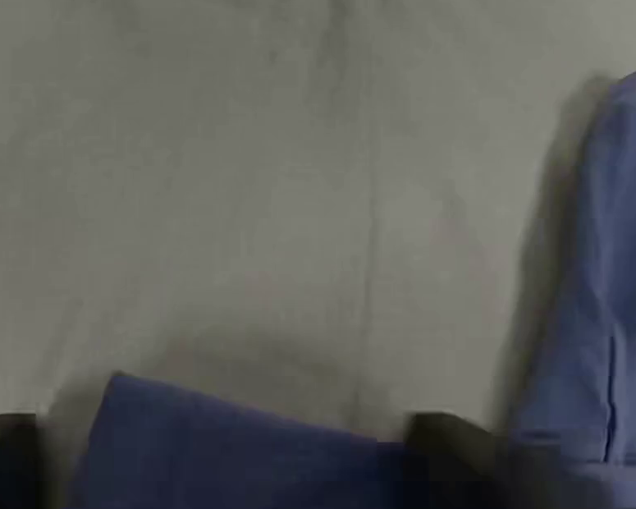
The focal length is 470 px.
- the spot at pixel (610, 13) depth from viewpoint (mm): 255
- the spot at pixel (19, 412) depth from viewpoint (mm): 91
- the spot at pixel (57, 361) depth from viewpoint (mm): 100
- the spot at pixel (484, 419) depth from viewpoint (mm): 122
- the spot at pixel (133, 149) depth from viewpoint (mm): 129
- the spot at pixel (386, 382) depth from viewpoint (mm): 119
